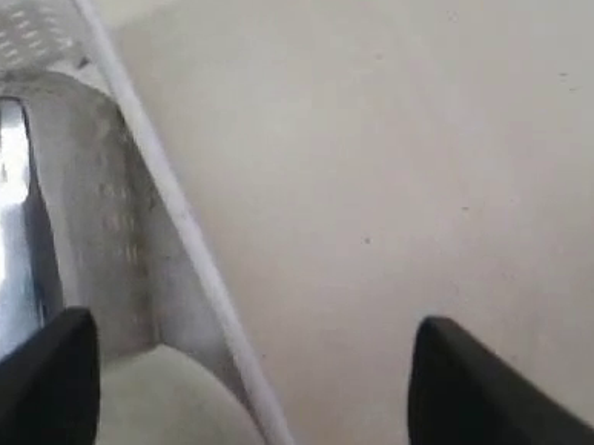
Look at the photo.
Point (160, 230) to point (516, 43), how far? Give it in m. around 0.142 m
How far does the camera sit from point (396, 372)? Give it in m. around 0.259 m
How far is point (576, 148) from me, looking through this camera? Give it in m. around 0.271 m
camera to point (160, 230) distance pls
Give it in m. around 0.255 m
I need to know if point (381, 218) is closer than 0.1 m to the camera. no
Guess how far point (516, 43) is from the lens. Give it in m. around 0.273 m
